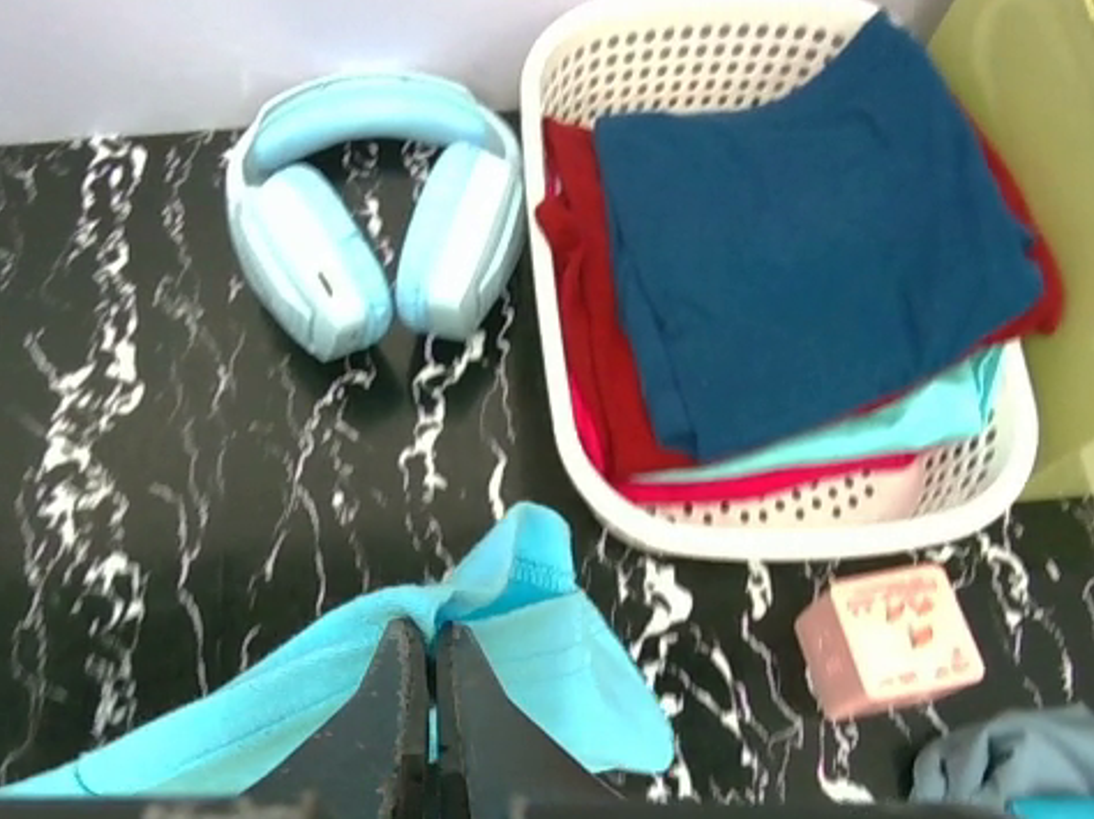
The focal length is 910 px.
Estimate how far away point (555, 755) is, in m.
0.091
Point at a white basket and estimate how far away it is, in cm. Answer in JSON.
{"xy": [682, 44], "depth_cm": 56.3}
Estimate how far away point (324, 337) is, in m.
0.511
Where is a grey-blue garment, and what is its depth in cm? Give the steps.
Location: (1058, 750)
Edges: (1040, 712), (1042, 795)
Size in pixels = sqrt((1042 - 1040)^2 + (795 - 712)^2) = 83 px
Physical size: about 4.1 cm
Distance from the camera = focal length * physical size / size in pixels = 910 * 4.1 / 83 = 45.0 cm
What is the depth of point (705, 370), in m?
0.481
